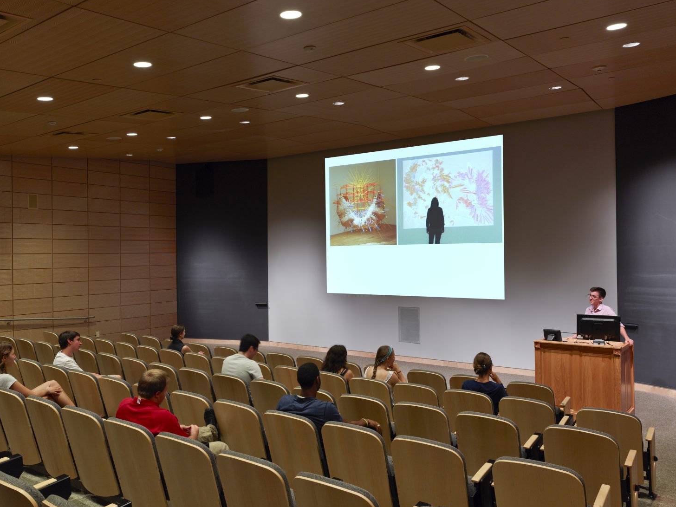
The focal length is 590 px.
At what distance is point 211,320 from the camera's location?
42.8 feet

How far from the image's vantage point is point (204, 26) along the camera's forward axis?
4.79m

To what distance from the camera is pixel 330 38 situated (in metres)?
5.22

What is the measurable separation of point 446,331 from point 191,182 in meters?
6.71

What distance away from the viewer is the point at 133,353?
732 cm

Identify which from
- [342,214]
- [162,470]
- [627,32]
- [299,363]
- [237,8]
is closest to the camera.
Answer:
[162,470]

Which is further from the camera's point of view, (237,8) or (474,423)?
(237,8)

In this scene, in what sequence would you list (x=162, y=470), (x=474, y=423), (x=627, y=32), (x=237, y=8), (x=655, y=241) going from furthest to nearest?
(x=655, y=241)
(x=627, y=32)
(x=237, y=8)
(x=474, y=423)
(x=162, y=470)

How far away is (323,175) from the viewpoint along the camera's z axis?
11.7 m

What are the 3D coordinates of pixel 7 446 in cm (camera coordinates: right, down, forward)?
(-246, 143, 428)

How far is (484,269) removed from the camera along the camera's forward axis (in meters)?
9.65

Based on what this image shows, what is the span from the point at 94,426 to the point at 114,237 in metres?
9.69

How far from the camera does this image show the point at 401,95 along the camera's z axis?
7.43 metres

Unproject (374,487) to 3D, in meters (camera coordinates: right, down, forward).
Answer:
(0.20, 1.31, 3.30)

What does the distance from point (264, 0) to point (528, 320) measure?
22.4 ft

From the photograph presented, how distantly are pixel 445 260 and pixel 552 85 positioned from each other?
3.67 m

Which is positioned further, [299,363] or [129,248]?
[129,248]

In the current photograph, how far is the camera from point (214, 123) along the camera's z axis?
889cm

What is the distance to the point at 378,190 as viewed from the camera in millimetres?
10740

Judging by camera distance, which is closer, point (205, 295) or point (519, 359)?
point (519, 359)

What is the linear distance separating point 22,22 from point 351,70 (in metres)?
3.15

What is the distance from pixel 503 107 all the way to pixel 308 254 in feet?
17.0

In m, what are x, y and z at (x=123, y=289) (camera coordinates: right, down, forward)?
(-4.60, 0.76, 12.45)
